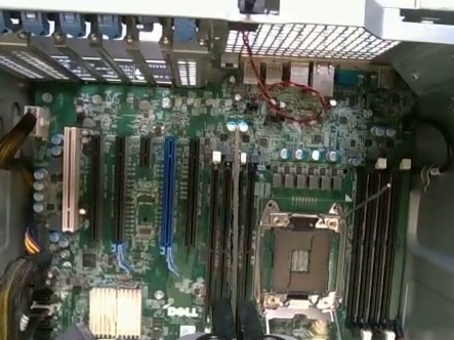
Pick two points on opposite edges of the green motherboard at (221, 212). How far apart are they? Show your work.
True size ≈ 28.0 cm
Edge pixels: (34, 219), (358, 207)
Apparent size = √((358 - 34)² + (219 - 207)²) = 324 px
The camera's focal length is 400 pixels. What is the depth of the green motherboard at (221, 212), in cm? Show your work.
Distance = focal length · true size / apparent size = 400 · 28.0 / 324 = 34.6 cm
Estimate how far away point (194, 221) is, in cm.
34.0
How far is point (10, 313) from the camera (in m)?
0.271
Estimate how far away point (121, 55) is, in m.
0.253
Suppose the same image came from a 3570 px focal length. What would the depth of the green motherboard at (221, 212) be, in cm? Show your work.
Distance = focal length · true size / apparent size = 3570 · 28.0 / 324 = 308.5 cm
